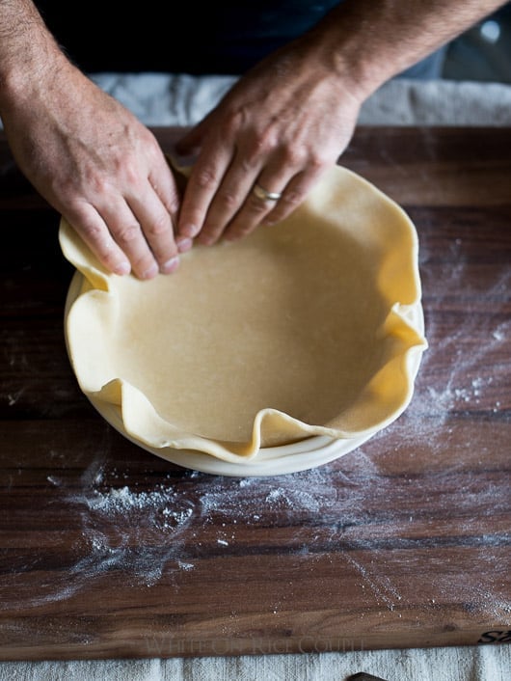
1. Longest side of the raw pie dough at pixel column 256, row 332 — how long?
245 millimeters
